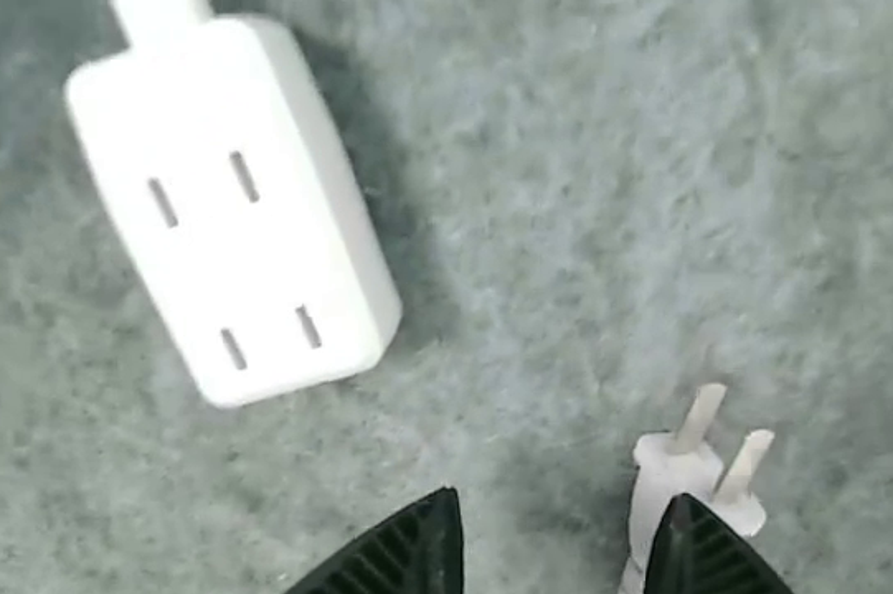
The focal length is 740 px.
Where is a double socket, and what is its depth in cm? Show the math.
Pixel: (235, 205)
Endpoints: (118, 234), (342, 143)
Size in the image = √((342 − 118)² + (234 − 143)²) = 242 px
Actual size ≈ 3.3 cm
Depth = focal length × actual size ÷ size in the image = 740 × 3.3 ÷ 242 = 10.1 cm
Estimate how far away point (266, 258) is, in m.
0.102
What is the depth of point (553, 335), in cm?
12.8
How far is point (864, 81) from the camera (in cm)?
11.1
